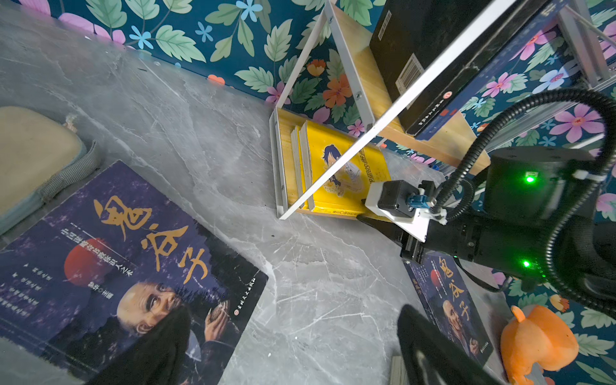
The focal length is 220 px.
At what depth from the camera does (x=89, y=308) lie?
188 mm

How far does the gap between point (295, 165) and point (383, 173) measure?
7.57 inches

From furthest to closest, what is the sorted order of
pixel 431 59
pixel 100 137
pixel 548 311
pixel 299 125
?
pixel 548 311
pixel 299 125
pixel 100 137
pixel 431 59

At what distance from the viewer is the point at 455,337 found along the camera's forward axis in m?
0.414

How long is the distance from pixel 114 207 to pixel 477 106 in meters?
0.831

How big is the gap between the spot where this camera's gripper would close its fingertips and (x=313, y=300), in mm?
240

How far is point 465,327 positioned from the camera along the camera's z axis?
0.440 m

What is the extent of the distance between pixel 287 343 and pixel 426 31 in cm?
34.2

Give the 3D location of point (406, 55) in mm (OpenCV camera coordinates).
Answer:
(108, -128, 210)

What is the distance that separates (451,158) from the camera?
0.851 ft

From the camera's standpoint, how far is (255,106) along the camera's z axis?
1.427ft

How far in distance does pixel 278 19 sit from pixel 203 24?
0.126m

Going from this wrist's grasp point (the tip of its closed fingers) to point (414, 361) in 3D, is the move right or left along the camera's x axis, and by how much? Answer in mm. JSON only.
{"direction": "right", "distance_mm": 48}

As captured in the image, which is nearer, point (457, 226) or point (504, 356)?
point (457, 226)

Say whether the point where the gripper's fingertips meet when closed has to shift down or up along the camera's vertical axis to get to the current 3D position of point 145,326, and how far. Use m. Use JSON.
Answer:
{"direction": "down", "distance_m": 0.064}

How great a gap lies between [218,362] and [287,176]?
0.767 ft

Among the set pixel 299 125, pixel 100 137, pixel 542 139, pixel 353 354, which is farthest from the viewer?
pixel 542 139

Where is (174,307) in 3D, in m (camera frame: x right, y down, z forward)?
(-0.122, 0.106, 0.217)

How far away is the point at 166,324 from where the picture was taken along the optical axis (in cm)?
7.5

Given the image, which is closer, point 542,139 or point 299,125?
point 299,125

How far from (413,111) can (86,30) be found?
0.488 metres

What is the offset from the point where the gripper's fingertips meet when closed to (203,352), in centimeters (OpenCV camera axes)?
(-9.1, 9.6, 12.0)

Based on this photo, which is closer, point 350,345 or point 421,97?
point 421,97

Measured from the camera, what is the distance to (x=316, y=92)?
49.2 cm

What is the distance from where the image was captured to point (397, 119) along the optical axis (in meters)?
0.213

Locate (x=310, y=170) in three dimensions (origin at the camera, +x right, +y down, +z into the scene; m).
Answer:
(0.023, -0.035, 0.331)

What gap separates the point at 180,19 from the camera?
0.346 meters
